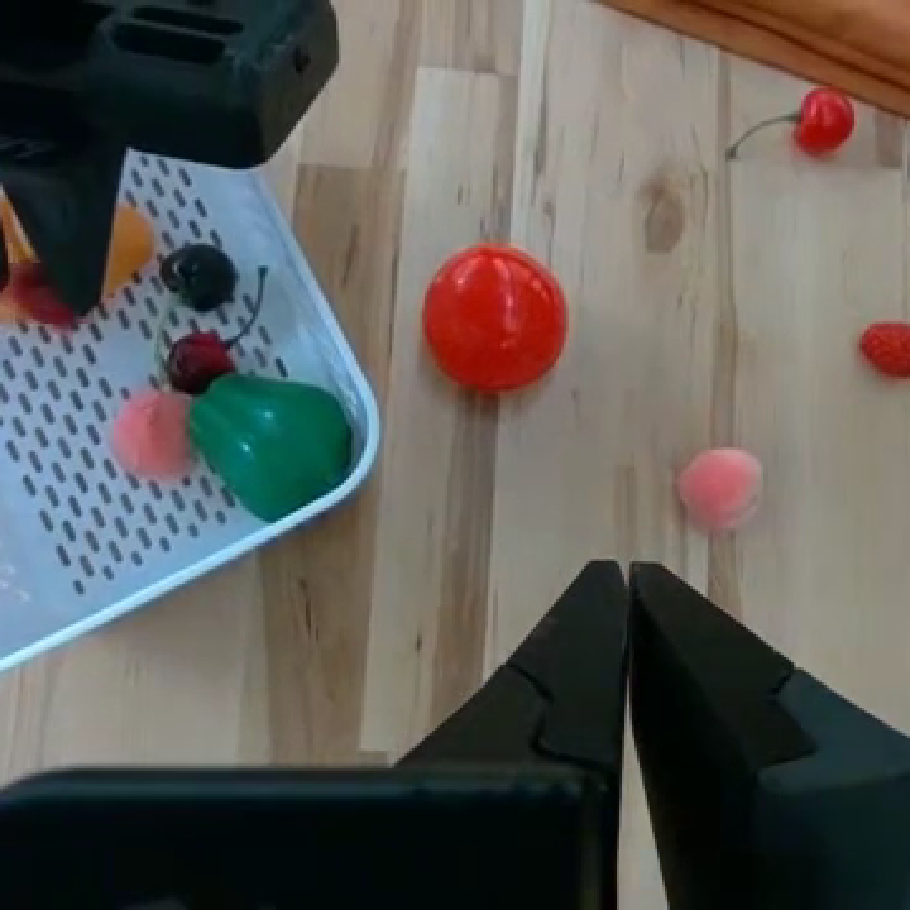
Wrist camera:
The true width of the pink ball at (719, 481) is 1.3 inches.
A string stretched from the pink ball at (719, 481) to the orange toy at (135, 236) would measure 9.4 inches.
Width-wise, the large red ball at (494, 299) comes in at 2.1 inches.
